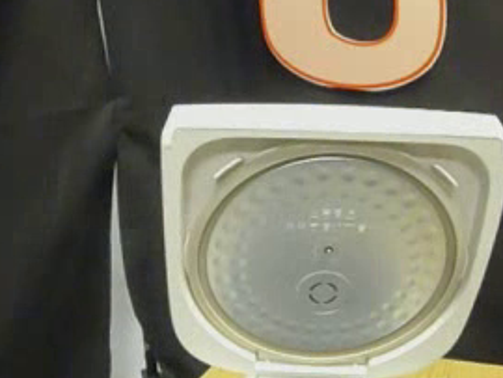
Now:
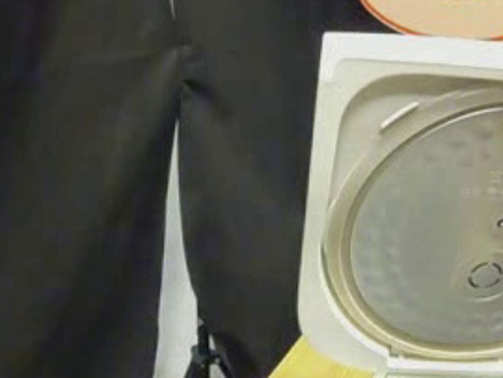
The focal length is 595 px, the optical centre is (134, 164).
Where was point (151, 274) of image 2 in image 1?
[100, 304]
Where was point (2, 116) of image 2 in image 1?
out of view
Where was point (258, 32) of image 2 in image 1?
[183, 83]
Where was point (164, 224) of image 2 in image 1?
[109, 258]
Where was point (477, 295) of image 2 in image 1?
[319, 309]
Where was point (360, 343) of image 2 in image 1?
[229, 349]
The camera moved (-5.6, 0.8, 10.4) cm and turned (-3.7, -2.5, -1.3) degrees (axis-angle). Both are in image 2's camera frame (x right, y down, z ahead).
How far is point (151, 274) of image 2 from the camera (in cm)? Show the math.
Same point in image 1: (100, 304)
Lens distortion: too large to triangulate
Depth by eye: about 108.0 cm
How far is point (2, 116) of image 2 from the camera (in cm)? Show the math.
Same point in image 1: out of view, so can't triangulate
Depth by eye: about 67.8 cm
